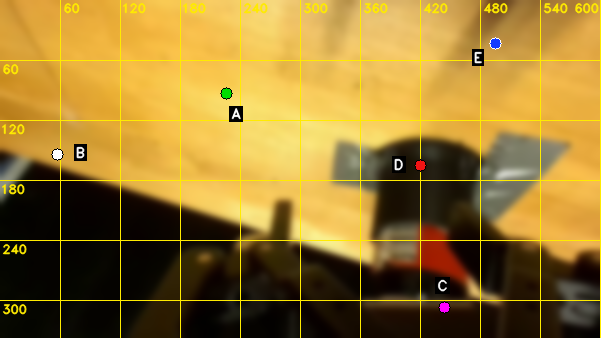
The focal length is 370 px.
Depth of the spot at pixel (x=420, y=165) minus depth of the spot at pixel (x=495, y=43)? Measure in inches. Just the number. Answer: 3.1
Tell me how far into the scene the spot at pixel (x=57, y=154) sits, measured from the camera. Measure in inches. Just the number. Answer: 19.0
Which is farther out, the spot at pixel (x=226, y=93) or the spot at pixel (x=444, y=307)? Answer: spot at pixel (x=226, y=93)
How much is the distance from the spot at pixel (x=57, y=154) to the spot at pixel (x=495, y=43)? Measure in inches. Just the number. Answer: 20.0
